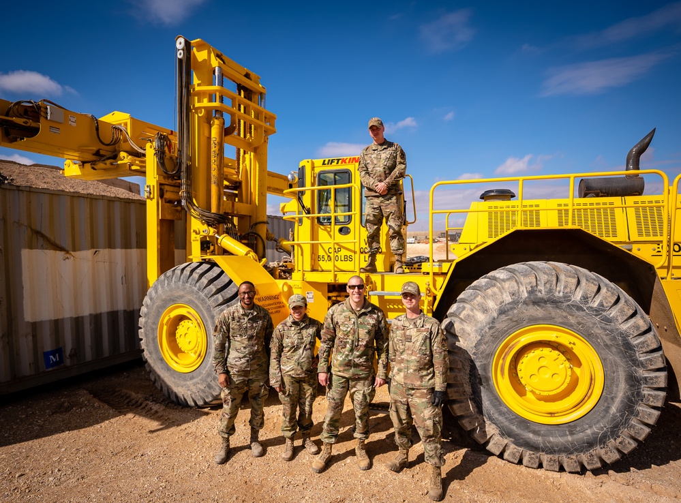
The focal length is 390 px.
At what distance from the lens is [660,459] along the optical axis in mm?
3756

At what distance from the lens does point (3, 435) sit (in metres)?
4.33

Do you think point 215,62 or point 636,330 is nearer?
point 636,330

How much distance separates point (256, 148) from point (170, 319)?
3197mm

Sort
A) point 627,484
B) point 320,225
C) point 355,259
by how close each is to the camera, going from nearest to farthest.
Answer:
point 627,484, point 355,259, point 320,225

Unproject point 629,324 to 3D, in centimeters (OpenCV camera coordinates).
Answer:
(254, 64, 339)

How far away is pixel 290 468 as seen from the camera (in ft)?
12.1

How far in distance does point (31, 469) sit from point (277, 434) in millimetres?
2344

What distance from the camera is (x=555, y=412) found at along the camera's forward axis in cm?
350

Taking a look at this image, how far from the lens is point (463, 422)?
12.0ft

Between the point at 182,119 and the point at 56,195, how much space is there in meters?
2.25

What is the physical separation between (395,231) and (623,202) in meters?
2.78

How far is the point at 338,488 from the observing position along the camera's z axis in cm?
337

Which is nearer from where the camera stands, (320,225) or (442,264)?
(442,264)

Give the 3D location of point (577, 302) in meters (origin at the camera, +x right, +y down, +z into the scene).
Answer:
(2.15, 0.47, 3.50)

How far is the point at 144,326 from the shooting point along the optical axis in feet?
17.7

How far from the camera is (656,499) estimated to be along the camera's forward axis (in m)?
3.14

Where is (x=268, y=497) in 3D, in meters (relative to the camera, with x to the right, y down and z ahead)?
(-0.60, 2.08, 3.26)

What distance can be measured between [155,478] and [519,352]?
359cm

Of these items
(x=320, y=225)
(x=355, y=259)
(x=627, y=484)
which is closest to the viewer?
(x=627, y=484)

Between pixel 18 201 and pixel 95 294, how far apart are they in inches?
69.0

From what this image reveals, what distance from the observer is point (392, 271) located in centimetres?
564

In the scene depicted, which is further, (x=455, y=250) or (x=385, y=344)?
(x=455, y=250)
